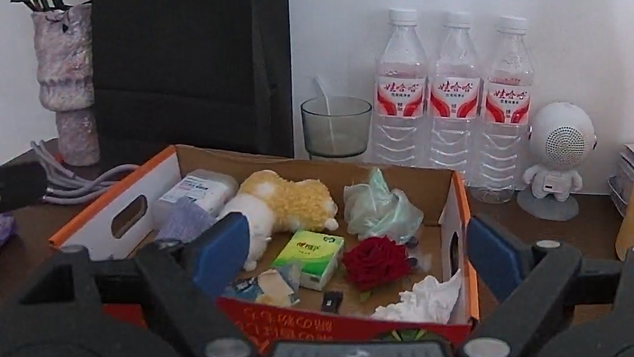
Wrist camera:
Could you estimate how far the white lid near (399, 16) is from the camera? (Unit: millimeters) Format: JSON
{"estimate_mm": 489}
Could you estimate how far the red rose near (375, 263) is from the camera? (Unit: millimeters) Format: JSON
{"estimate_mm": 362}
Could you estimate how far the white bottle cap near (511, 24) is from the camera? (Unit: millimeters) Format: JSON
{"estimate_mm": 470}
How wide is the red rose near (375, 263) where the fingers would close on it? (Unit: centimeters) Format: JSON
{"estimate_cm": 5.6}
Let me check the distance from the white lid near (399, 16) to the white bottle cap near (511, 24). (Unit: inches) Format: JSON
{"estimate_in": 5.0}
